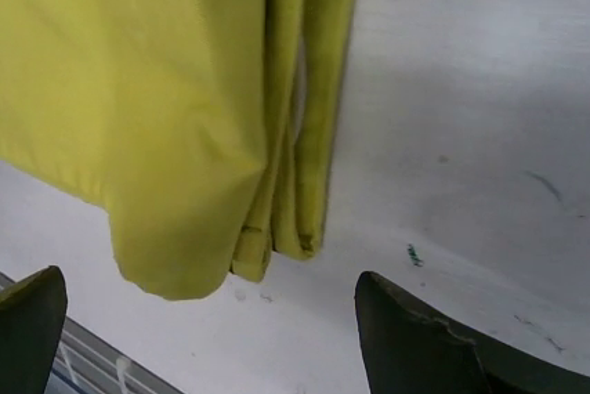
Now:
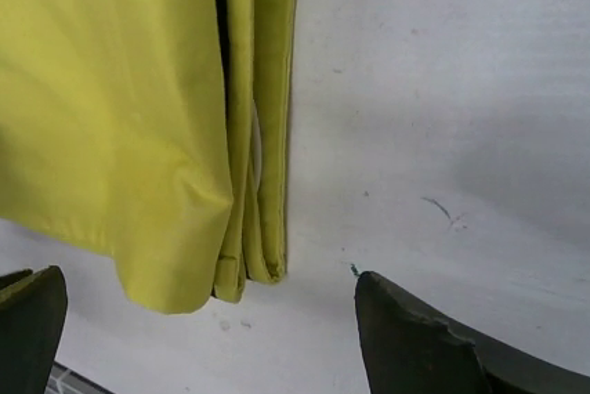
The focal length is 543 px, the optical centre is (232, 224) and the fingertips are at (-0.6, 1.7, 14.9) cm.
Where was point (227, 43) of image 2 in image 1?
out of view
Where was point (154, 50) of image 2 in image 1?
out of view
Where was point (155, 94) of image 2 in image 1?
[168, 6]
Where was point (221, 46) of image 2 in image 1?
out of view
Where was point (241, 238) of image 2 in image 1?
[270, 206]
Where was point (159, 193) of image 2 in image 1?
[169, 141]
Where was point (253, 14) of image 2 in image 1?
out of view
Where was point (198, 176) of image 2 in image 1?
[221, 125]
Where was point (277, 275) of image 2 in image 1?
[310, 249]
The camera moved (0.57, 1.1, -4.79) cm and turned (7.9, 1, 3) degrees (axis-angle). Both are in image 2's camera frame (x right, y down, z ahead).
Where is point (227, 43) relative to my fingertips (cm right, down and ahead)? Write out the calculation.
Same point in image 1: out of view, so can't triangulate
Depth ~ 18.1 cm
Right of the camera = (x - centre x) * depth / focal length = (227 - 232) * 18.1 / 543 = -0.2 cm
Down from the camera = (y - centre y) * depth / focal length = (43 - 224) * 18.1 / 543 = -6.0 cm
From the fingertips = (right, down, depth) - fingertips = (-0.2, -6.0, 18.1) - (-0.6, 1.7, 14.9) = (0.4, -7.7, 3.2) cm
Between the fingers? no
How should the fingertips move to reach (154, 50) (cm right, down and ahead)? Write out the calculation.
Same point in image 1: out of view, so can't triangulate
Depth ~ 16.7 cm
Right of the camera = (x - centre x) * depth / focal length = (154 - 232) * 16.7 / 543 = -2.4 cm
Down from the camera = (y - centre y) * depth / focal length = (50 - 224) * 16.7 / 543 = -5.4 cm
From the fingertips = (right, down, depth) - fingertips = (-2.4, -5.4, 16.7) - (-0.6, 1.7, 14.9) = (-1.8, -7.1, 1.8) cm
Between the fingers? no
